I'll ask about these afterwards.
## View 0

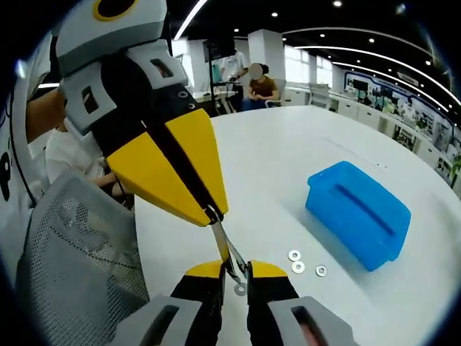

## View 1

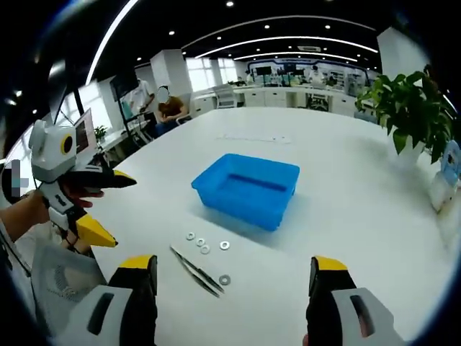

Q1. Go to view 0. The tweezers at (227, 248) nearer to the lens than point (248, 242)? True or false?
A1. True.

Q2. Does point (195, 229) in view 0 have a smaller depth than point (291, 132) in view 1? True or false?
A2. True.

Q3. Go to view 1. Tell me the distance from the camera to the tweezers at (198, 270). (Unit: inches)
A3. 7.5 inches.

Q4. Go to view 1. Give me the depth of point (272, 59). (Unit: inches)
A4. 154.7 inches.

